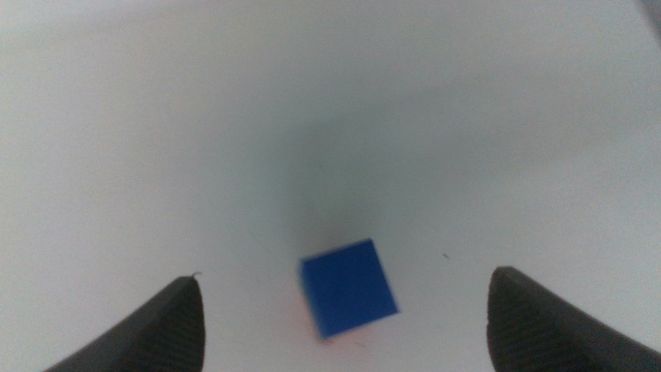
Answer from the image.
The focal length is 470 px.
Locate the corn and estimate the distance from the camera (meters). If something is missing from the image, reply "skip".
skip
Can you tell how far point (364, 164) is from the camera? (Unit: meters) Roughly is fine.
Point (364, 164) sits about 0.48 m away.
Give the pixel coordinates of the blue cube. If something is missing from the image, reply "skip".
(349, 289)
